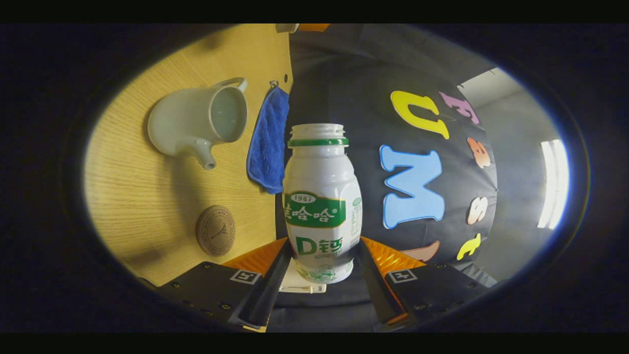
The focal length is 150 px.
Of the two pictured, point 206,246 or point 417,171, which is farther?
point 417,171

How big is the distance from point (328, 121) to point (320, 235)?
0.514 m

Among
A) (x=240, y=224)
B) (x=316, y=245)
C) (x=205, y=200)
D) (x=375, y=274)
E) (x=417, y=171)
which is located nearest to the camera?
(x=375, y=274)

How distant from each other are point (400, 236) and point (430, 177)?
12.07 inches

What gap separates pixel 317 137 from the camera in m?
0.096

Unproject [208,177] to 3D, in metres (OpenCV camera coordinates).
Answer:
(-0.142, -0.003, 0.167)

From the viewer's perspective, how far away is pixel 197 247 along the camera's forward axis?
121 mm

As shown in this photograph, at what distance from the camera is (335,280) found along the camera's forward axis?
11.3 cm

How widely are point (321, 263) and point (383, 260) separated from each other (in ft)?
0.167

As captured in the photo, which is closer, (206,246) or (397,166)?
(206,246)

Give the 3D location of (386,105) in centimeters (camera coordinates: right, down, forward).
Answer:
(31.7, -36.8, 54.0)

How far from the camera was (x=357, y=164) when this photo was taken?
0.503 metres

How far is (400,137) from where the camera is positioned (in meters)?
0.528

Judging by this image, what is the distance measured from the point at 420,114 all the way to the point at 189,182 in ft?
2.820

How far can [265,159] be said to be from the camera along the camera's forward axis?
341 mm

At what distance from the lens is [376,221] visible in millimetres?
477

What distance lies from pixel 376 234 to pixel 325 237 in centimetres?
46.3

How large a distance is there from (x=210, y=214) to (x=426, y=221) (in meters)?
0.709

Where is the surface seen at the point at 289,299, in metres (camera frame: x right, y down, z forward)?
(-0.103, 0.545, 0.399)

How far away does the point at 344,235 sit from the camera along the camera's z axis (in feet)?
0.338

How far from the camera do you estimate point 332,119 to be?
0.531 m

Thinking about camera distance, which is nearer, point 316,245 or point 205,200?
point 316,245

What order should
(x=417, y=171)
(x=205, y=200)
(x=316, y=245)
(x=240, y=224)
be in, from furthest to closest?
(x=417, y=171), (x=240, y=224), (x=205, y=200), (x=316, y=245)
